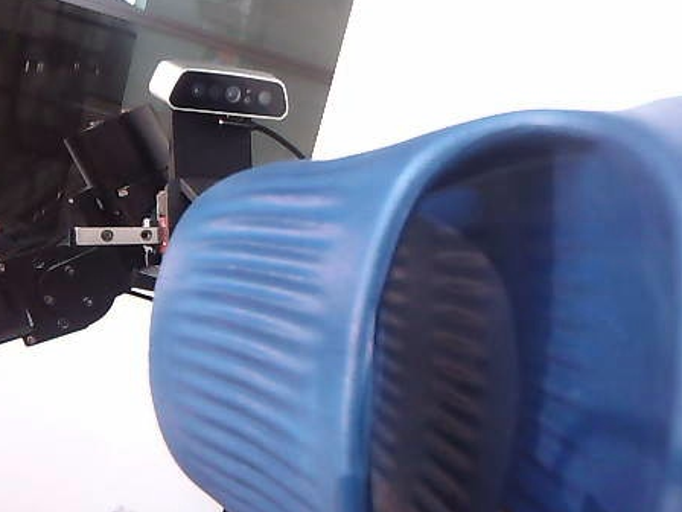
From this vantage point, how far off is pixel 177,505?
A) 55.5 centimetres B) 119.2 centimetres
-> B) 119.2 centimetres
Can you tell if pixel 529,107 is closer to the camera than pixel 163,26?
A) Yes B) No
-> A) Yes
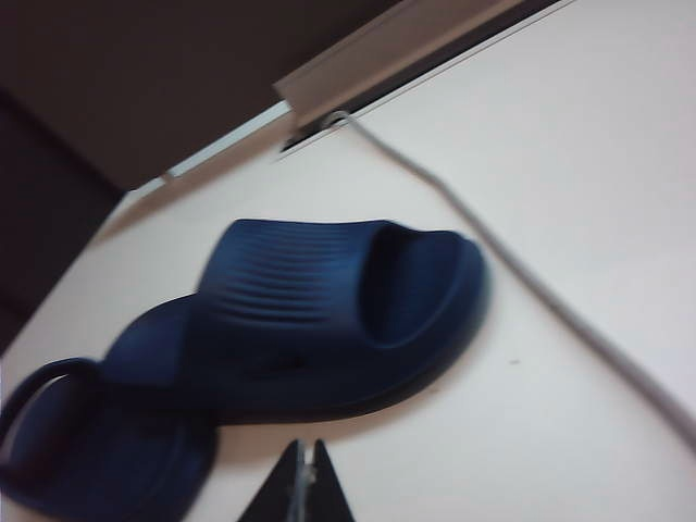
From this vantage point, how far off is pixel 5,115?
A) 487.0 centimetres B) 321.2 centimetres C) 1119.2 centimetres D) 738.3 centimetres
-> B) 321.2 centimetres
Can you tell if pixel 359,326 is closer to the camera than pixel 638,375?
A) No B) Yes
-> A) No
